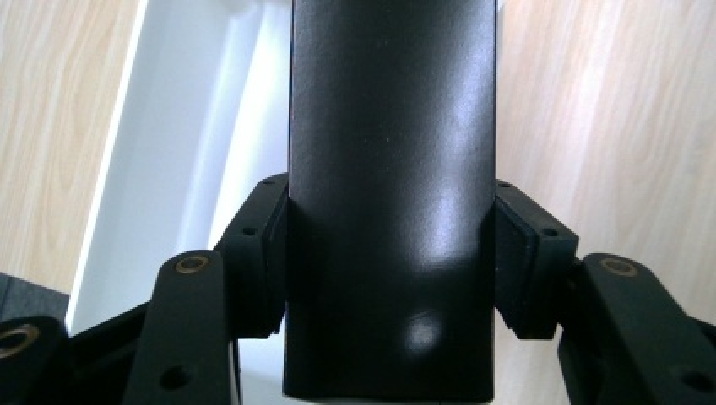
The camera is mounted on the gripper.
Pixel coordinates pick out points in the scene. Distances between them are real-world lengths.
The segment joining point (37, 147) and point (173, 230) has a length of 148 mm.
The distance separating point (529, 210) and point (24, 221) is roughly 384 mm.
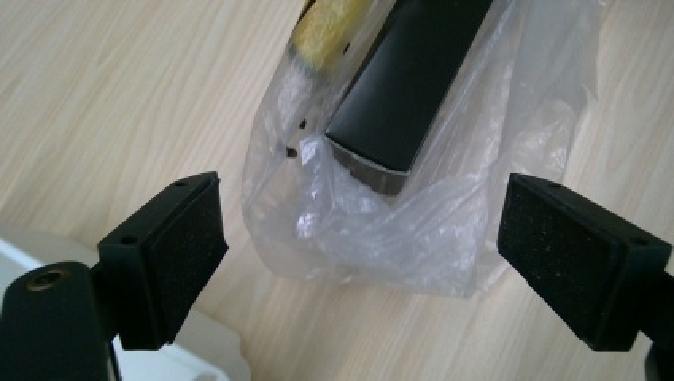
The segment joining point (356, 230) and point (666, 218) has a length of 187 mm.
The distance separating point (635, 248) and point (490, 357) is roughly 167 mm.
